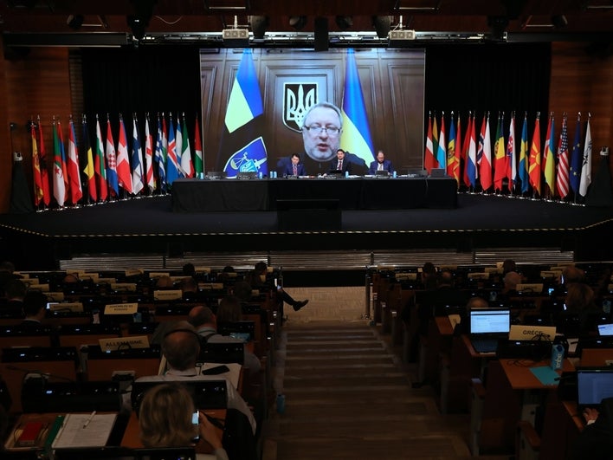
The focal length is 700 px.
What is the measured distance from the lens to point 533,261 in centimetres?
1322

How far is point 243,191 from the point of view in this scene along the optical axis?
16095 mm

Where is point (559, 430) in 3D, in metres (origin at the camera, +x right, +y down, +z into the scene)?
(1.44, 1.15, 3.99)

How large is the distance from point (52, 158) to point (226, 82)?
497cm

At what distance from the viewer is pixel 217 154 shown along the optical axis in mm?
19466

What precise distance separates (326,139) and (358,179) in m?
3.76

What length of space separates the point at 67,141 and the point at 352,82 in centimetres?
771

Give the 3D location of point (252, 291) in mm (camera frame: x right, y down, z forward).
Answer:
(-629, 715, 8172)

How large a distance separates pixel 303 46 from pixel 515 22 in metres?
5.75

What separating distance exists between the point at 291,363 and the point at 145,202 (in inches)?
463

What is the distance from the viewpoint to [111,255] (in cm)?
1325

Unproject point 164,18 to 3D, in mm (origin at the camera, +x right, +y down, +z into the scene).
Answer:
(-3234, -4827, 16084)

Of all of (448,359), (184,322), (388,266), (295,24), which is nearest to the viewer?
(184,322)

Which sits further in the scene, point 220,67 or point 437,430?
point 220,67

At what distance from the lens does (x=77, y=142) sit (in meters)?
18.8

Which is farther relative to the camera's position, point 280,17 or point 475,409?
point 280,17

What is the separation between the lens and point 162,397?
2.84 metres

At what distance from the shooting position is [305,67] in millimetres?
19158

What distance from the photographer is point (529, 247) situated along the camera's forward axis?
13492mm

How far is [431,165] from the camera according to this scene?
63.8ft

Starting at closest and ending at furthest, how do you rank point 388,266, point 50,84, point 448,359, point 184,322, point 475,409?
1. point 184,322
2. point 475,409
3. point 448,359
4. point 388,266
5. point 50,84

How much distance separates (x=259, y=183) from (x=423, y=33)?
208 inches

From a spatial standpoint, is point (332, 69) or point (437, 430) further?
point (332, 69)
